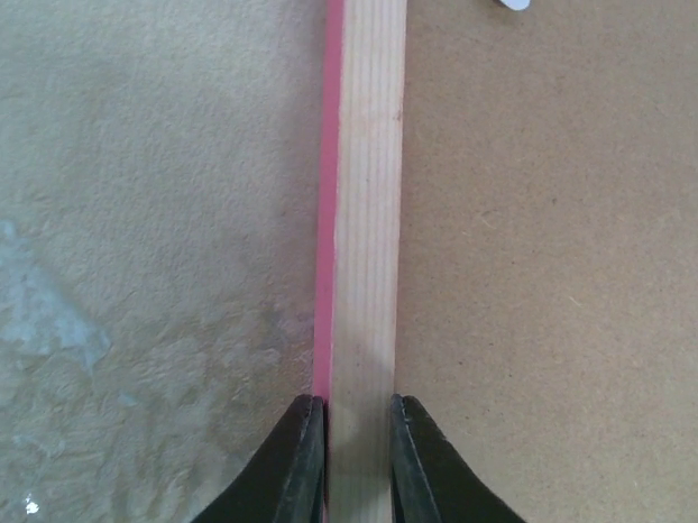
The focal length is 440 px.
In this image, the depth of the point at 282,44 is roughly 0.107 metres.
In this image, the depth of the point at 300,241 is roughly 0.108 metres.
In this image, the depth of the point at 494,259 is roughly 0.115 metres.
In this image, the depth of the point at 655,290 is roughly 0.123 metres.
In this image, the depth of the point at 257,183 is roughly 0.105 metres.
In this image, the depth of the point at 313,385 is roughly 0.105 metres.
